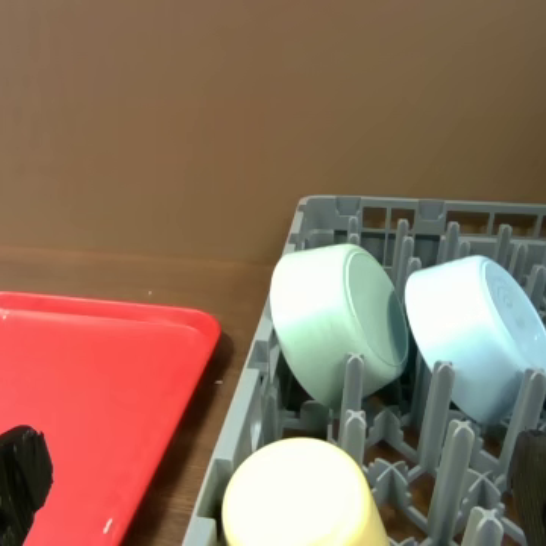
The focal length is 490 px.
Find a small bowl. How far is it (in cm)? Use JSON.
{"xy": [475, 320], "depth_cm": 30.0}
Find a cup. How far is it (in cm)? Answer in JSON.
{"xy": [298, 502], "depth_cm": 18.4}
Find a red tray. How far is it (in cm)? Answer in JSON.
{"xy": [72, 366], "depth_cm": 43.8}
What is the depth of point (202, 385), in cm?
41.8
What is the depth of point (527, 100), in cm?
52.6
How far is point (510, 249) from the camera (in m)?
0.55
